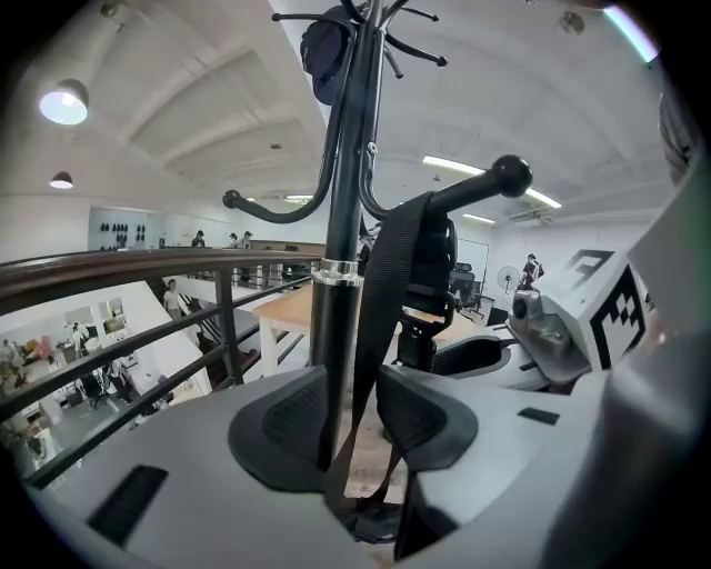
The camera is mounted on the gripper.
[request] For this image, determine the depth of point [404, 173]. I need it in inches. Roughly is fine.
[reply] 151 in
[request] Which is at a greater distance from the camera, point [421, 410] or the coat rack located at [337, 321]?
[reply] The coat rack located at [337, 321]
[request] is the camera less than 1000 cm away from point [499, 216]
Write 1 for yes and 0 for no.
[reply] 1
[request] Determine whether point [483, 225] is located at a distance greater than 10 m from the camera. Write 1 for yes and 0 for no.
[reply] 0
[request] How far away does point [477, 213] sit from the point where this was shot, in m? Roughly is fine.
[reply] 4.67 m
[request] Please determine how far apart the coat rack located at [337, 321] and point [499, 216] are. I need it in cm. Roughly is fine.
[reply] 709 cm
